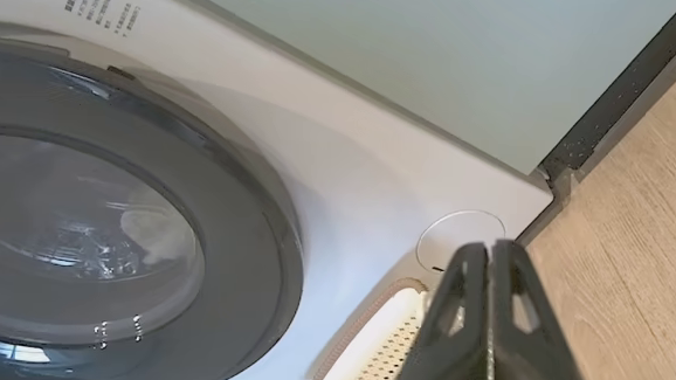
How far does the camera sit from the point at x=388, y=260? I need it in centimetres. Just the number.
69
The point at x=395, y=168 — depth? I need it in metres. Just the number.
0.60
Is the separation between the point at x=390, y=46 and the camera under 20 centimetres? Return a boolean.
False
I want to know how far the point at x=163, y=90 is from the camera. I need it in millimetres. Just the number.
538
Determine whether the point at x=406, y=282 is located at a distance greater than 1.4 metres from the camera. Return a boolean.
False
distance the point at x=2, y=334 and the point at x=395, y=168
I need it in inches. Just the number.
19
